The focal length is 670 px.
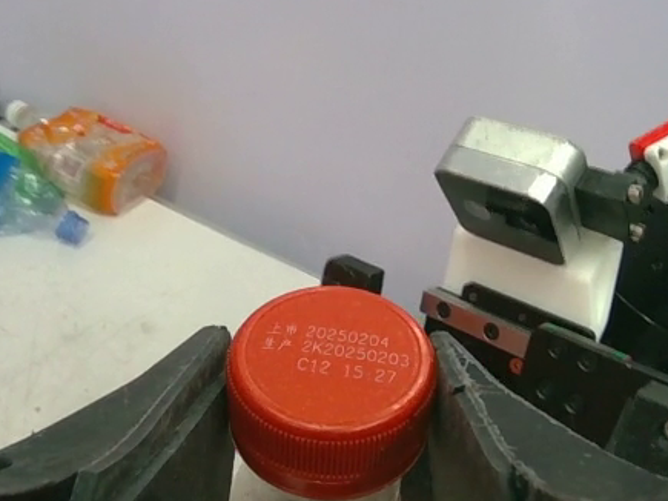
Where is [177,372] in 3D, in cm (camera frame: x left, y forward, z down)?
(2.6, 11.1, 2.0)

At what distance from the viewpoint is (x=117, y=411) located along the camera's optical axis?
3.73 inches

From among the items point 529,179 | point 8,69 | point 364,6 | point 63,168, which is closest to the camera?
point 529,179

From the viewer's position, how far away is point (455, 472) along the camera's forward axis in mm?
98

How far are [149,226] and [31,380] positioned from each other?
0.251 meters

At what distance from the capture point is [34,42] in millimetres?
847

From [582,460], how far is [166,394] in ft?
0.197

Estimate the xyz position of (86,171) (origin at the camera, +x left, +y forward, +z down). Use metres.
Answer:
(0.277, 0.755, -0.088)

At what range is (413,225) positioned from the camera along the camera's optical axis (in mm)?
783

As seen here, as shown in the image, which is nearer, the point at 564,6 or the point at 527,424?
the point at 527,424

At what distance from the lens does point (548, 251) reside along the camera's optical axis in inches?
8.25

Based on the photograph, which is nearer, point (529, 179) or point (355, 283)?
point (529, 179)

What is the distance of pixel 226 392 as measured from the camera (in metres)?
0.125

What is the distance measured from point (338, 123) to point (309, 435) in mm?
666

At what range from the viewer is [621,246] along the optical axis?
21.5 cm

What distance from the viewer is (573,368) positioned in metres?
0.204

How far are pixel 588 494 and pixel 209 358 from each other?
0.075 metres

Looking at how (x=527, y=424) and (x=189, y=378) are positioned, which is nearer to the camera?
(x=527, y=424)

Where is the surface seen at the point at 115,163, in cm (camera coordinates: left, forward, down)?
(24.9, 76.8, -9.9)

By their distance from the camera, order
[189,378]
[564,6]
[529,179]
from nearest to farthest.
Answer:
[189,378]
[529,179]
[564,6]

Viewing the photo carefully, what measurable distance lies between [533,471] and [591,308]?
0.157 m

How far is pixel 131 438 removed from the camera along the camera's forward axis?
84 millimetres

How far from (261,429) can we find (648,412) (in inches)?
4.79
